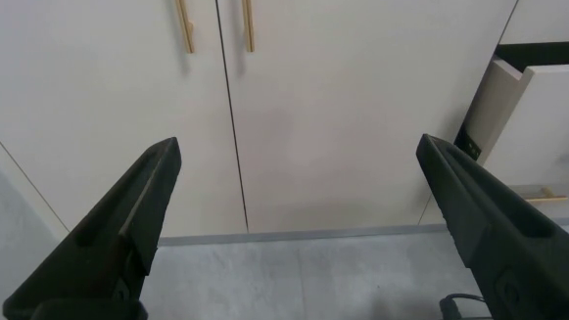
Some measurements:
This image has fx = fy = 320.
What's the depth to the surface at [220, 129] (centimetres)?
52.9 cm

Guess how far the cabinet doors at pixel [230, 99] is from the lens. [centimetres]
49.4 cm

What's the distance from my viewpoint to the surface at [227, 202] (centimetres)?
65.0 cm

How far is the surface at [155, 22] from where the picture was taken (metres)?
0.409 m

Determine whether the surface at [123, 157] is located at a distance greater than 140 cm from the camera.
no

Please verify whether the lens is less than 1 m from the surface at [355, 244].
yes

